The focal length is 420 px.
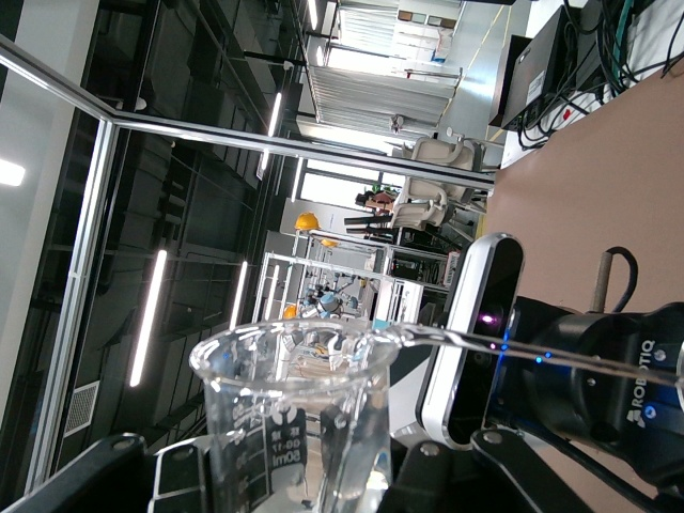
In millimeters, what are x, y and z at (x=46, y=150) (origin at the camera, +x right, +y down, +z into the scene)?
(-1581, -573, 2173)

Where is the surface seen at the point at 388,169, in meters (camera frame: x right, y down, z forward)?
(0.126, -0.254, 1.184)

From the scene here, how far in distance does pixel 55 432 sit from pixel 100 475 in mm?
1452

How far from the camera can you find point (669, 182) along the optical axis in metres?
0.493

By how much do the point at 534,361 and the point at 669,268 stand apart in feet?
1.093

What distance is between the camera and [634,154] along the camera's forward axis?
570 mm

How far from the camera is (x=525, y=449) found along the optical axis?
0.099 m

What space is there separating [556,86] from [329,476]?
3.053 ft

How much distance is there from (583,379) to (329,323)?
0.520 ft

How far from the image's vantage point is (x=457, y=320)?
0.252 m

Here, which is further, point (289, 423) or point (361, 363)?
point (361, 363)

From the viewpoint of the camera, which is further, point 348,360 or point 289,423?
point 348,360

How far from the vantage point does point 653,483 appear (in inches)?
7.30

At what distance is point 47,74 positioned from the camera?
3.061ft

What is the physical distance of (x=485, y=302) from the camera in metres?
0.242

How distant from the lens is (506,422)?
24.2 centimetres

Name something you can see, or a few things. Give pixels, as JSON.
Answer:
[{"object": "glass", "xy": [295, 412]}]

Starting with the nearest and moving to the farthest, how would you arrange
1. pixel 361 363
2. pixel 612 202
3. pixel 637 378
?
pixel 361 363 < pixel 637 378 < pixel 612 202
